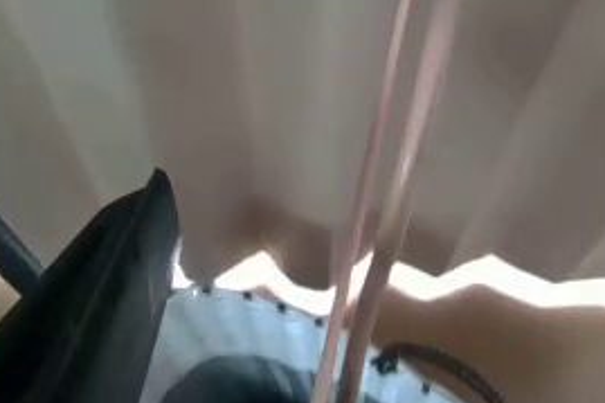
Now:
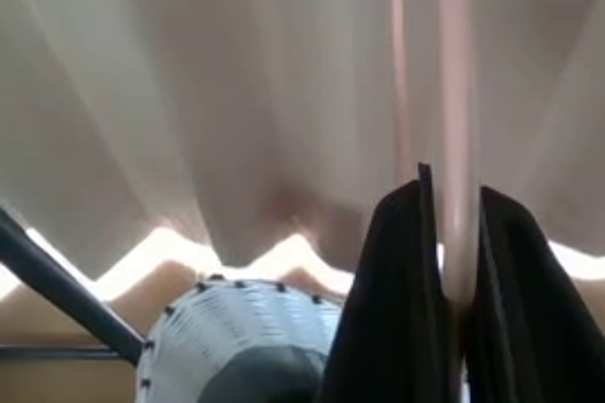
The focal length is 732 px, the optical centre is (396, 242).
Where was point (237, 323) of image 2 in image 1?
[202, 330]
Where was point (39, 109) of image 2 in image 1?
[14, 112]
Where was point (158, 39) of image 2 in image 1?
[138, 49]
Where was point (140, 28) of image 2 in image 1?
[121, 37]
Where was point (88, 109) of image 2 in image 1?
[64, 114]
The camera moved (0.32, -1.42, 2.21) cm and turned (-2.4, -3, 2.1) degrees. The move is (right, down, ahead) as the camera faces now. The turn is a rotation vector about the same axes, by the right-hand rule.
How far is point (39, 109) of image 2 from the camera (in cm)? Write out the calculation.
Match in image 1: (14, 112)
Lens distortion: small
Without the rotation = (14, 112) rotated by (2.4, 3, -2.1) degrees = (54, 97)
Parallax in x = 54 - 39 = 15 px
Pixels from centre = 54 - 396 = -342 px
Depth = (focal length * move right - pixels from centre * move ahead) / parallax = (732 * 0.32 - (-342) * 2.21) / 15 = (234.24 - (-755.82)) / 15 = 990.06 / 15 = 66.0 cm
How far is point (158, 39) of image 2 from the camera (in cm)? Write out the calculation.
Match in image 1: (138, 49)
Lens distortion: small
Without the rotation = (138, 49) rotated by (2.4, 3, -2.1) degrees = (170, 28)
Parallax in x = 170 - 158 = 12 px
Pixels from centre = 170 - 396 = -226 px
Depth = (focal length * move right - pixels from centre * move ahead) / parallax = (732 * 0.32 - (-226) * 2.21) / 12 = (234.24 - (-499.46)) / 12 = 733.7 / 12 = 61.1 cm
